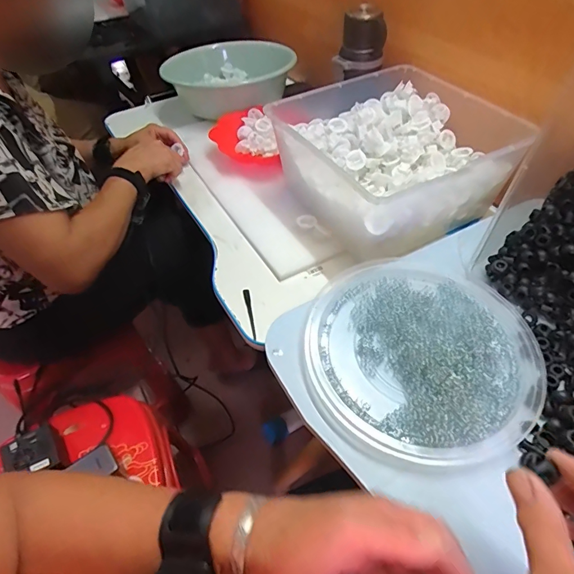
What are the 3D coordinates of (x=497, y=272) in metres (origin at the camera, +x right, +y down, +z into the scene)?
(0.250, -0.018, 0.486)

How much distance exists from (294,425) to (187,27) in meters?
1.124

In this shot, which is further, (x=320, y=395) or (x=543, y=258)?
(x=543, y=258)

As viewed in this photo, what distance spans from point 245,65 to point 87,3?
15.65 inches

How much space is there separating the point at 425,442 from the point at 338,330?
14.4 centimetres

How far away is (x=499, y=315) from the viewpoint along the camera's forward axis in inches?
18.11

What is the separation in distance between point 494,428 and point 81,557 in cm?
34.6

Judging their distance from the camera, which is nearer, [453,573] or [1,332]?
[453,573]

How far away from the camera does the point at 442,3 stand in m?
0.731

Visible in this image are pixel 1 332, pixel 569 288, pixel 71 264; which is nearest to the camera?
pixel 569 288

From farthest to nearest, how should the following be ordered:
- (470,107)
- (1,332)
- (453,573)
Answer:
(1,332), (470,107), (453,573)

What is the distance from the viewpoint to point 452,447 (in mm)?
367

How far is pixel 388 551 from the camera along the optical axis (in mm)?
232

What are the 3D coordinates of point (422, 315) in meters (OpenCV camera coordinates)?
(0.152, 0.032, 0.458)

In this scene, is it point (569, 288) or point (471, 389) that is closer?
point (471, 389)

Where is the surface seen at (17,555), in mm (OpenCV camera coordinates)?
(-175, 174, 266)

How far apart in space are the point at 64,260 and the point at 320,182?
1.202 feet

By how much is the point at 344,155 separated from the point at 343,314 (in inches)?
13.14

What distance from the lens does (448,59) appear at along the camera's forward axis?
30.64 inches

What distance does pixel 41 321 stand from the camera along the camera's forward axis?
0.753m

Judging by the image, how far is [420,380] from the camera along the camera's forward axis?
404 millimetres

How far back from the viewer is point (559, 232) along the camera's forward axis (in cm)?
47.9

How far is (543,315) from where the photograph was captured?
1.501 feet
